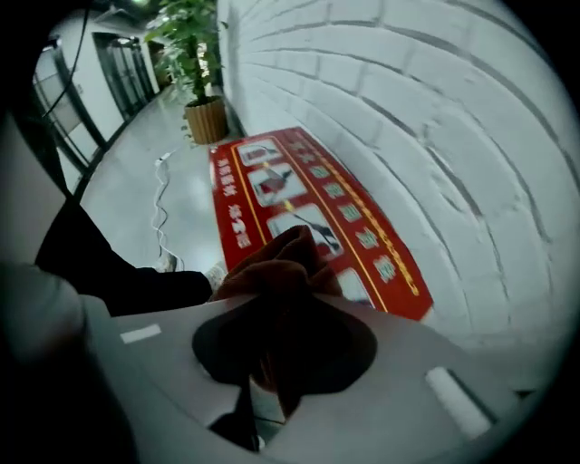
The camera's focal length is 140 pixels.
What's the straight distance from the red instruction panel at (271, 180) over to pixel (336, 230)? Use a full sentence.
The actual distance between the red instruction panel at (271, 180) and pixel (336, 230) is close to 0.100 m.

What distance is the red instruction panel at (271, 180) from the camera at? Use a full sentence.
The range from the camera to the red instruction panel at (271, 180) is 0.167 m.

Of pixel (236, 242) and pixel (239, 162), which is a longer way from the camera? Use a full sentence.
Between pixel (236, 242) and pixel (239, 162), the greater distance from the camera belongs to pixel (239, 162).

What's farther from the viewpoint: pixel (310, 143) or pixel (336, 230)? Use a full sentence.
Between pixel (310, 143) and pixel (336, 230), the greater distance from the camera belongs to pixel (310, 143).

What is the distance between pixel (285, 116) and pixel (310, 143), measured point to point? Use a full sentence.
Pixel (310, 143) lies at a distance from pixel (285, 116) of about 0.278 m.

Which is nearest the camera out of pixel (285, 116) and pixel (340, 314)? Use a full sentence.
The nearer to the camera, of pixel (285, 116) and pixel (340, 314), is pixel (340, 314).

